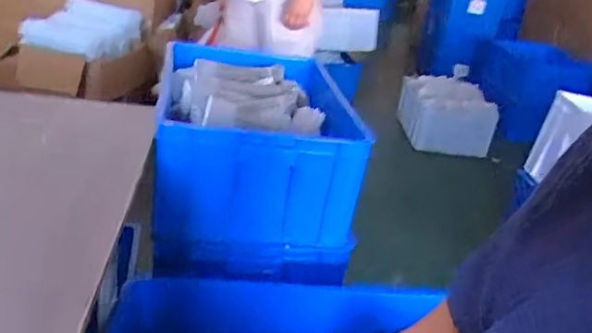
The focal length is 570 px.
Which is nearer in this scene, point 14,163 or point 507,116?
point 14,163

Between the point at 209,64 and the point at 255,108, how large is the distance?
0.229 metres

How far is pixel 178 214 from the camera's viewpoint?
1.057 m

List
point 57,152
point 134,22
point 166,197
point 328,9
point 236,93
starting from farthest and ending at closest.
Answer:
point 328,9 → point 134,22 → point 236,93 → point 57,152 → point 166,197

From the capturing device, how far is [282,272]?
1132 mm

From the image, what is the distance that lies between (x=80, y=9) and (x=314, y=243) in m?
1.726

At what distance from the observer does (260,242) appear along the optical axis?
1109 millimetres

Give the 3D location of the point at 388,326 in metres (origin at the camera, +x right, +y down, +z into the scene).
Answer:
(0.167, 0.290, 1.036)

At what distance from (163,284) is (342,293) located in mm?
314

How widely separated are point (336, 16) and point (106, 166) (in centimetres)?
191.7

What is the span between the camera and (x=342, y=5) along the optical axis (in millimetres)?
2868

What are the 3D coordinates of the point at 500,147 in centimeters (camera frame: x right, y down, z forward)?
(98.4, -9.1, 274.2)

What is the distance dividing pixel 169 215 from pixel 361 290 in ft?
1.232

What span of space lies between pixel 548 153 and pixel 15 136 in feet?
4.017

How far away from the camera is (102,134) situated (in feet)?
3.820

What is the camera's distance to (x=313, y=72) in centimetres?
142.8

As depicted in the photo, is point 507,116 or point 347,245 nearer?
point 347,245

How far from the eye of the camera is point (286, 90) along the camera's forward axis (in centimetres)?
132.6

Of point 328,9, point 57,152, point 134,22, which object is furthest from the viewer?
point 328,9

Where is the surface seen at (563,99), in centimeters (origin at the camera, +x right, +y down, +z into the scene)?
(66.4, -16.6, 141.5)

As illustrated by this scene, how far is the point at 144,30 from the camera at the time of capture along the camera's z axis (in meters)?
2.629

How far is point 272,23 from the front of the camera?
1773 millimetres

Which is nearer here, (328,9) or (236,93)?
(236,93)
